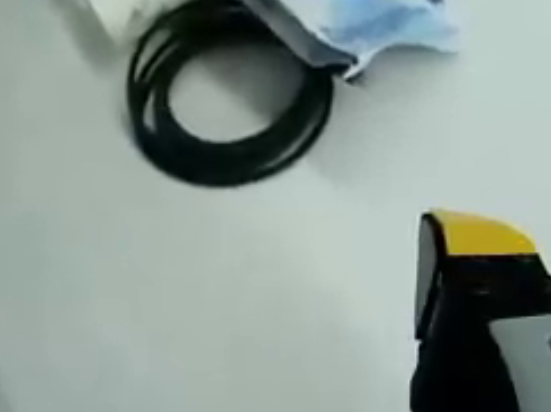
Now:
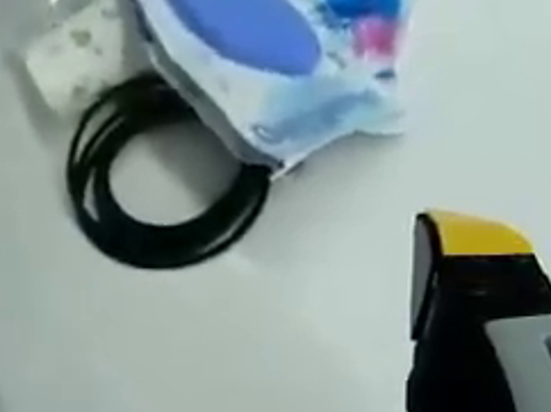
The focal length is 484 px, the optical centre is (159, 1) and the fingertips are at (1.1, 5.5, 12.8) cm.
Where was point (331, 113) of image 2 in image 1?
[394, 21]
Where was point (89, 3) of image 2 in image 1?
out of view
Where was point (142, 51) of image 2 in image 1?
out of view
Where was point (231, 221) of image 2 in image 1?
[296, 135]
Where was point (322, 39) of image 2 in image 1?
out of view
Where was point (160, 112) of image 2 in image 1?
[219, 34]
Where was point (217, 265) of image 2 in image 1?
[284, 179]
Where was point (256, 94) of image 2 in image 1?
[320, 3]
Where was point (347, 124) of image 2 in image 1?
[408, 31]
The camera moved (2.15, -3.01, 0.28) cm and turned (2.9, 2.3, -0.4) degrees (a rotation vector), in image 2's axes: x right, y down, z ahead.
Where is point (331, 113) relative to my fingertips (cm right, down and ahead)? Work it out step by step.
In image 1: (394, 21)
Lens distortion: too large to triangulate
Depth by eye ≈ 20.3 cm
Right of the camera ≈ 7.7 cm
Down from the camera ≈ 5.0 cm
From the fingertips = (right, down, depth) - fingertips = (7.7, 5.0, 20.3) - (1.1, 5.5, 12.8) = (6.6, -0.5, 7.5) cm
Is that point where the fingertips would close? no
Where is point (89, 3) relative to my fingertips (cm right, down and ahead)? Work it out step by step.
In image 1: out of view, so can't triangulate
Depth by eye ≈ 29.1 cm
Right of the camera = (x - centre x) * depth / focal length = (89 - 159) * 29.1 / 484 = -4.2 cm
Down from the camera = (y - centre y) * depth / focal length = (3 - 1) * 29.1 / 484 = 0.1 cm
From the fingertips = (right, down, depth) - fingertips = (-4.2, 0.1, 29.1) - (1.1, 5.5, 12.8) = (-5.3, -5.4, 16.3) cm
Is that point where the fingertips would close? no
